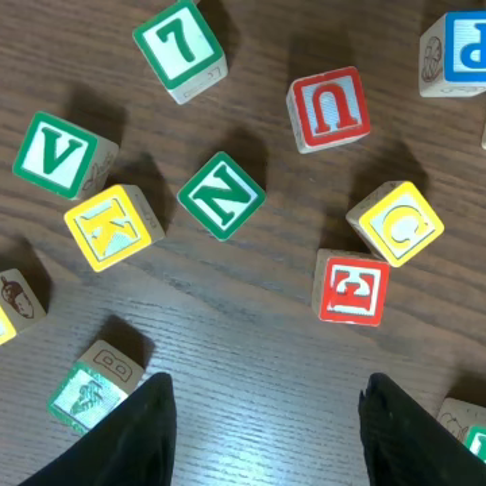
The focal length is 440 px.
> Viewed from the camera, which direction does the green-framed cube near (222,196) move if it trades places with the red-edged block near (350,285): left or right?
[A] left
[B] right
[B]
> If someone meant to list the red-edged block near (350,285) and the green-framed cube near (222,196) from left to right but mistakenly went right to left, which would they name first, the red-edged block near (350,285) or the green-framed cube near (222,196)?
[A] the red-edged block
[B] the green-framed cube
[A]
> In a list sorted by increasing x-coordinate, would an object exactly at the image centre come before or after the wooden block near (326,103)?
[A] before
[B] after
[A]
> If the photo were a map with north at the top, would the green-framed cube near (222,196) be south of the red-edged block near (350,285)?
[A] no
[B] yes
[A]
